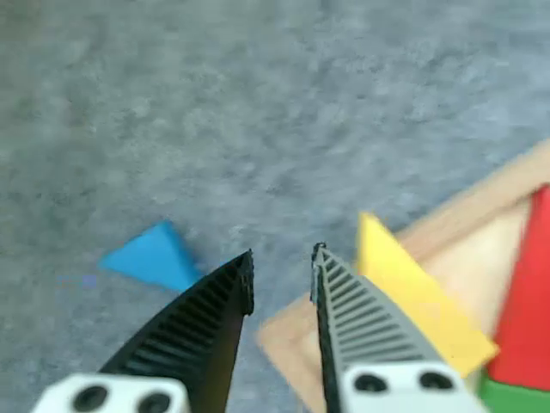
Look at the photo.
### What distance is there between the blue triangle at pixel (155, 259) and the tray at pixel (482, 201) in inches? Round it.
About 5 in.

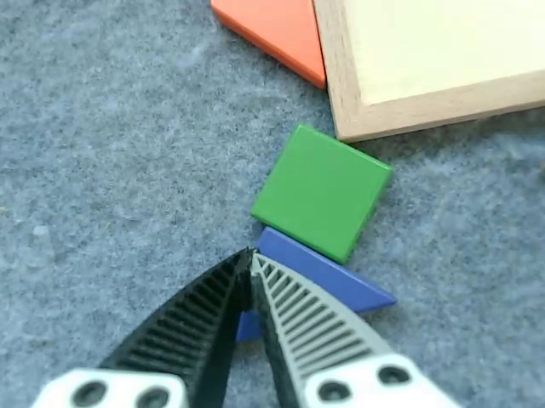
### What distance is there between the green square at pixel (322, 192) and the surface at (454, 208) in inches? Round it.
About 2 in.

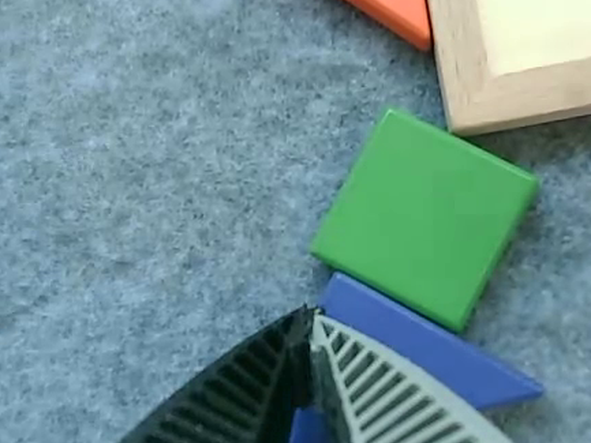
### What distance is there between the green square at pixel (426, 216) and the surface at (209, 250) in inches? Round it.
About 2 in.

